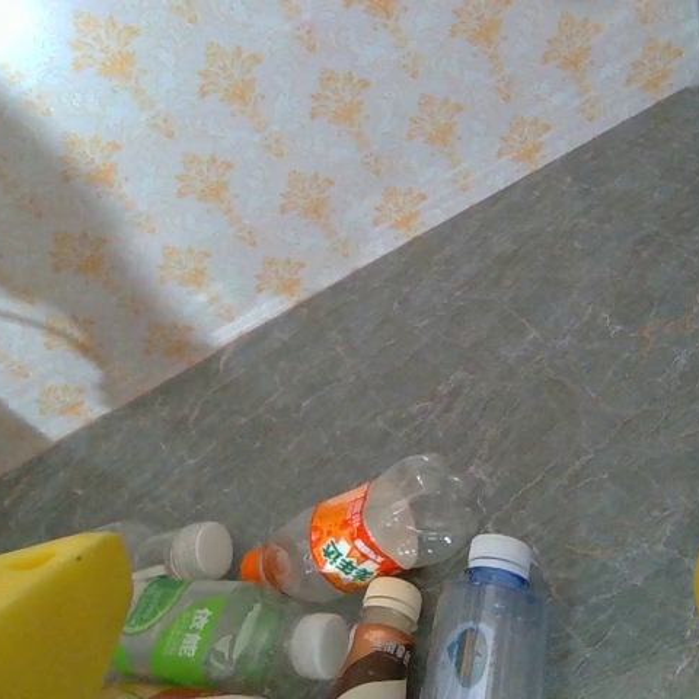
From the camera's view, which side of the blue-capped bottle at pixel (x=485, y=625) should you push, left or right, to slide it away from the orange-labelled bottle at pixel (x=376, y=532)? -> left
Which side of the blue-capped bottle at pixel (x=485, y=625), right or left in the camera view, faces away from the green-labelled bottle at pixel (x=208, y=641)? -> right
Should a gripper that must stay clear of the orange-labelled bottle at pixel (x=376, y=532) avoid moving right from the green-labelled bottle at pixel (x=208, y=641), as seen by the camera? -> yes
